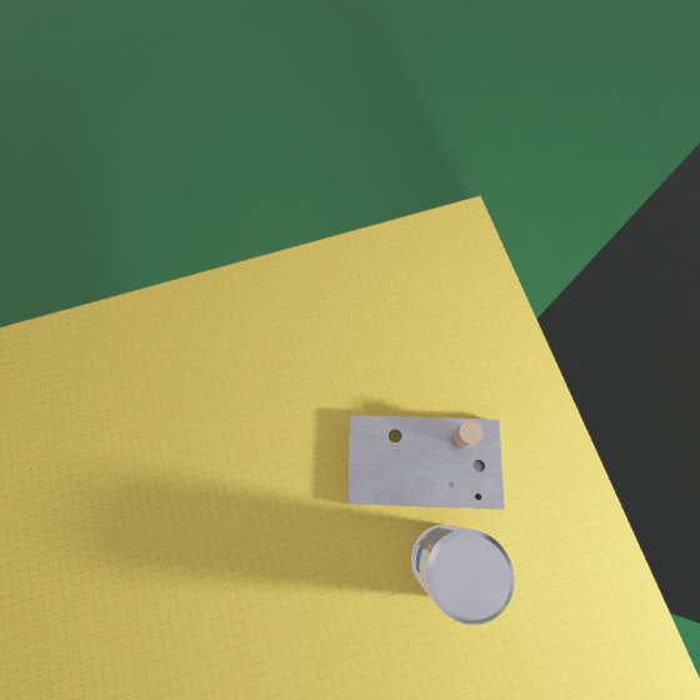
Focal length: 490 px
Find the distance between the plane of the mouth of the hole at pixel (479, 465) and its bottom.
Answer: 1.4 centimetres
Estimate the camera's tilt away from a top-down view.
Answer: 18 degrees
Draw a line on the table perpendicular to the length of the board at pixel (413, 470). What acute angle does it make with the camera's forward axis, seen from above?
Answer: 2 degrees
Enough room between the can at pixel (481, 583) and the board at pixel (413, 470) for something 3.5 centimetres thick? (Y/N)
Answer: N
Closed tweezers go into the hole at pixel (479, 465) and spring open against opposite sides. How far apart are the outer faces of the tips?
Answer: 1.2 centimetres
